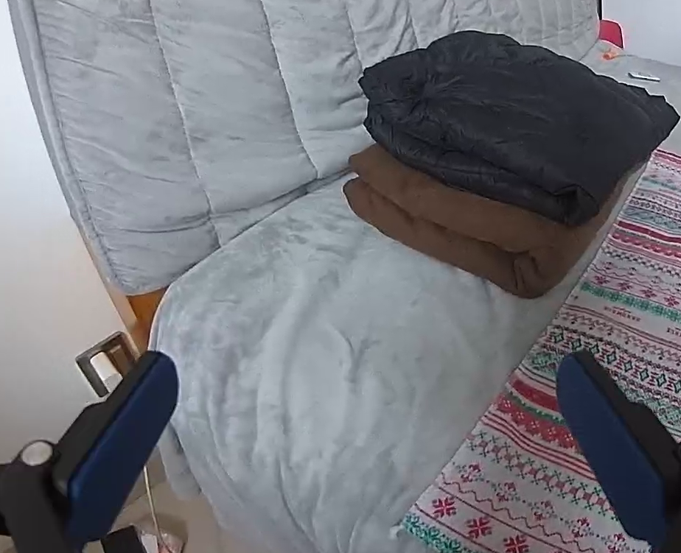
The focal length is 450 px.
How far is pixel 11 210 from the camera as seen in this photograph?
511mm

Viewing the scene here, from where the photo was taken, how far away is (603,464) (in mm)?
77

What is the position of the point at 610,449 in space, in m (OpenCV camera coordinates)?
(0.053, 0.036, 0.075)

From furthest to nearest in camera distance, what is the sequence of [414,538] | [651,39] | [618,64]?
[651,39] > [618,64] > [414,538]

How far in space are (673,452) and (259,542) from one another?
0.454 m

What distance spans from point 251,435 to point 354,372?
0.101 meters

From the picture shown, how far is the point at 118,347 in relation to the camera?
0.600 m

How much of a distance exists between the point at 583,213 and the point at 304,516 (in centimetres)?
34.9

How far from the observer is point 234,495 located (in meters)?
0.380

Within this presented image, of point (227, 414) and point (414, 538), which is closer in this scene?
point (414, 538)

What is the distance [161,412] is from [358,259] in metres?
0.402

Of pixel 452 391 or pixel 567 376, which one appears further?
pixel 452 391

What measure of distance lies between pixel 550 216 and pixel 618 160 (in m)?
0.094

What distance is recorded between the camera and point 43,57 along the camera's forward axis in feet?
1.005

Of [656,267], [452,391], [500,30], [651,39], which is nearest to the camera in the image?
[452,391]

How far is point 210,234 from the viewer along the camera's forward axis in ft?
1.533

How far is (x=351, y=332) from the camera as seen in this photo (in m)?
0.413

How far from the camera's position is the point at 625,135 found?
393 mm

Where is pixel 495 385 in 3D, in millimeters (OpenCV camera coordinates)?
(123, 90, 343)

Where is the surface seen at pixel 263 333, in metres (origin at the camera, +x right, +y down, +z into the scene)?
(-0.071, 0.054, 0.415)

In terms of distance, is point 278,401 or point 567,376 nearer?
point 567,376

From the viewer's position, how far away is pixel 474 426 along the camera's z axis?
31.3 centimetres

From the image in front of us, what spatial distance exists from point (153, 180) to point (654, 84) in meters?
1.325
